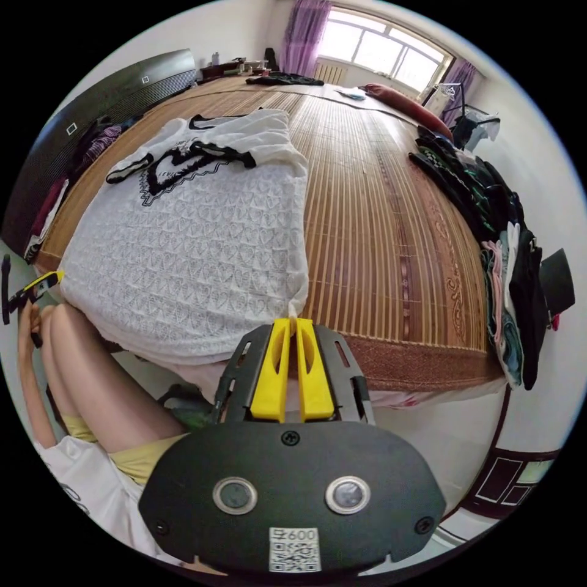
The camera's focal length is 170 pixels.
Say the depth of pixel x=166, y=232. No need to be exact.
23cm, roughly.

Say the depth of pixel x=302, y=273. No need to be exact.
23cm, roughly.

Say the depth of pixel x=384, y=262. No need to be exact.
25cm, roughly.

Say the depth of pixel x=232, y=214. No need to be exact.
25cm, roughly.

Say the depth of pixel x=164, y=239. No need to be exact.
23cm, roughly.

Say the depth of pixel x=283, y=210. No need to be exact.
26cm, roughly.

